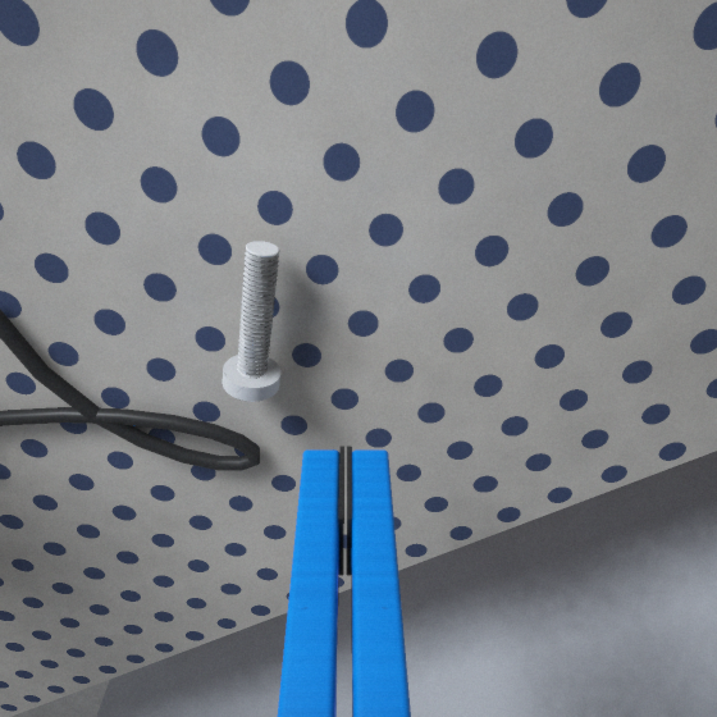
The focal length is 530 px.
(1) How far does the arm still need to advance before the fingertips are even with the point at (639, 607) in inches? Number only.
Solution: 3.5
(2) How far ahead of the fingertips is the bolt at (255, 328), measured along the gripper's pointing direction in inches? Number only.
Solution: 1.4
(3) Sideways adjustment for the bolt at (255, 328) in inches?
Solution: 1.1 left
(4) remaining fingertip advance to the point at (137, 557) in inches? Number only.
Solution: 2.0
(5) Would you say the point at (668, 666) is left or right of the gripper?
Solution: right
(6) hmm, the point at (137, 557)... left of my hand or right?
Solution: left
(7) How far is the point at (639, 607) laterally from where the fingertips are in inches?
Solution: 7.6 right
